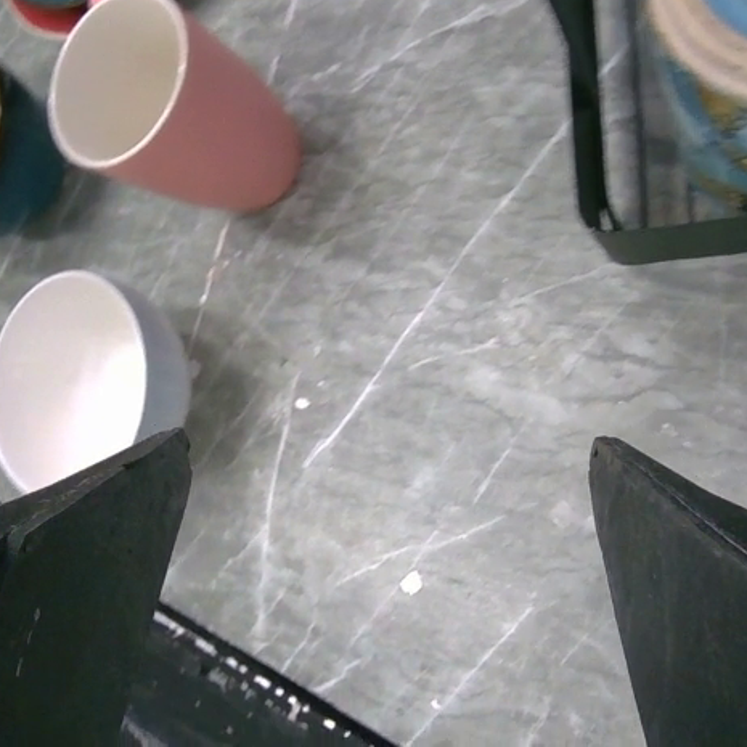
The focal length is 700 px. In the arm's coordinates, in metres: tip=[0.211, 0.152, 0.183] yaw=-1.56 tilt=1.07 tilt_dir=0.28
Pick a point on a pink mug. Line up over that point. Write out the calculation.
Pink mug: at (171, 119)
Spot straight below the gripper: (578, 449)
Error right in the image ≈ -0.139 m
Error up in the image ≈ 0.136 m
Image right, in the arm's axes = (cos(yaw), sin(yaw)) = (cos(-1.56), sin(-1.56)) = (0.011, -1.000)
Image up, in the arm's axes = (-sin(yaw), cos(yaw)) = (1.000, 0.011)
Move = error right · image right + error up · image up = -0.139 · (0.011, -1.000) + 0.136 · (1.000, 0.011) = (0.134, 0.140) m
Goal = tip + move = (0.211, 0.152) + (0.134, 0.140) = (0.345, 0.292) m
Length of the move = √(0.134² + 0.140²) = 0.194 m
Already lined up (within 0.02 m)? 0.194 ≥ 0.02, so no
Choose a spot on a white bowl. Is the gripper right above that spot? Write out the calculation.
White bowl: at (90, 381)
Spot straight below the gripper: (578, 449)
Error right in the image ≈ -0.264 m
Error up in the image ≈ 0.039 m
Image right, in the arm's axes = (cos(yaw), sin(yaw)) = (cos(-1.56), sin(-1.56)) = (0.011, -1.000)
Image up, in the arm's axes = (-sin(yaw), cos(yaw)) = (1.000, 0.011)
Move = error right · image right + error up · image up = -0.264 · (0.011, -1.000) + 0.039 · (1.000, 0.011) = (0.036, 0.264) m
Goal = tip + move = (0.211, 0.152) + (0.036, 0.264) = (0.247, 0.416) m
Length of the move = √(0.036² + 0.264²) = 0.266 m
Lined up (within 0.02 m)? 0.266 ≥ 0.02, so no
